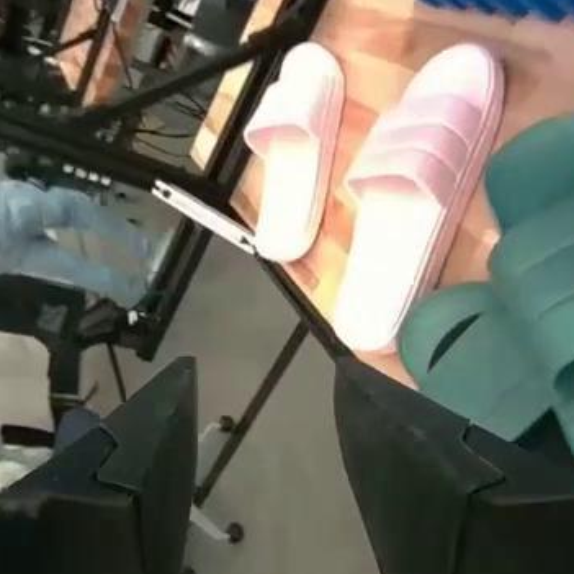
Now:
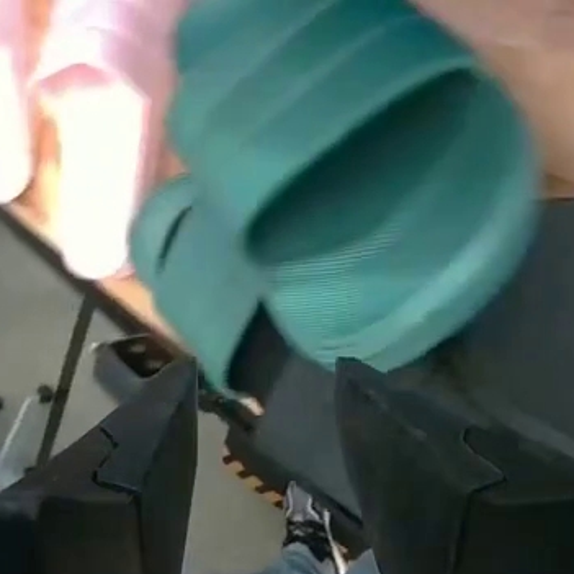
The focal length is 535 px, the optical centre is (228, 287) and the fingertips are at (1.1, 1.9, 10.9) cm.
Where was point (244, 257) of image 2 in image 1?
[547, 383]
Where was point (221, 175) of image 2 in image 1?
[548, 315]
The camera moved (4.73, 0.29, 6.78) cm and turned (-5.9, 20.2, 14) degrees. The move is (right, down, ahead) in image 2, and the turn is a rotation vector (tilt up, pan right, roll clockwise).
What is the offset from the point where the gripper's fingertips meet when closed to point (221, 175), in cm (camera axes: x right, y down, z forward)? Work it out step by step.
Match in image 1: (548, 315)
Lens distortion: small
Without the rotation = (548, 315) rotated by (5.9, -20.2, -14) degrees = (323, 212)
Shift in x = 323 - 221 = 102 px
Pixels from centre = 323 - 228 = 95 px
Depth = (focal length · move right - pixels from centre · move ahead) / shift = (535 · 4.73 - 95 · 6.78) / 102 = (2530.55 - 644.1) / 102 = 1886.45 / 102 = 18.5 cm
Right of the camera = (x - centre x) · depth / focal length = (221 - 228) · 18.5 / 535 = -0.2 cm
Down from the camera = (y - centre y) · depth / focal length = (175 - 287) · 18.5 / 535 = -3.9 cm
From the fingertips = (right, down, depth) - fingertips = (-0.2, -3.9, 18.5) - (1.1, 1.9, 10.9) = (-1.3, -5.8, 7.6) cm
Would the fingertips close on that exact spot? no
